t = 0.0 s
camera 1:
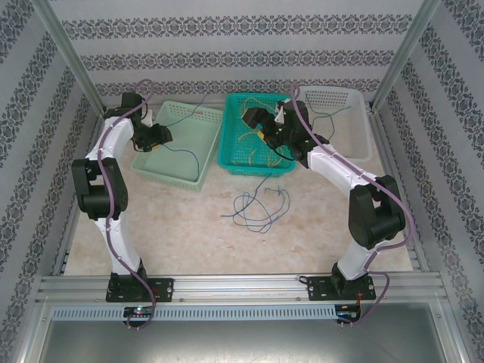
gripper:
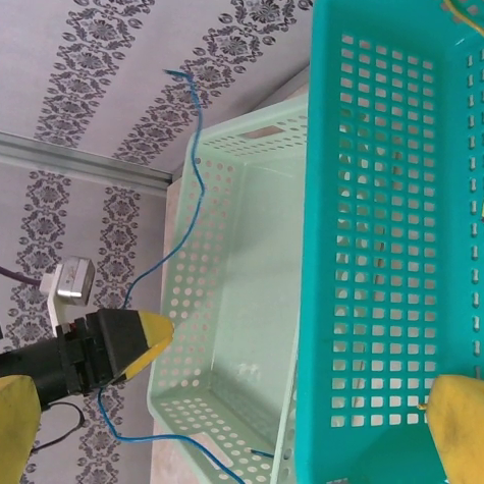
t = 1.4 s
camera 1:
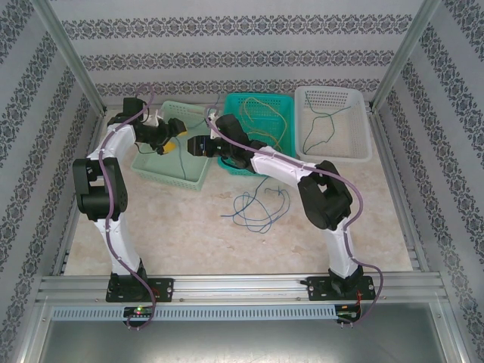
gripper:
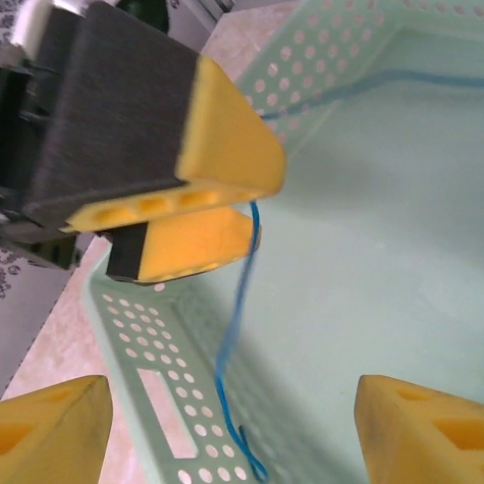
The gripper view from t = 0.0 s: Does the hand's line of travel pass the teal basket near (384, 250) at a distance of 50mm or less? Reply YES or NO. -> NO
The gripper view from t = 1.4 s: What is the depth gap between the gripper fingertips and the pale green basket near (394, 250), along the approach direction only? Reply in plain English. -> Approx. 154mm.
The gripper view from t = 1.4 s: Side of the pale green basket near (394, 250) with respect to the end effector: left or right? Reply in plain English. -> Going by the photo, right.
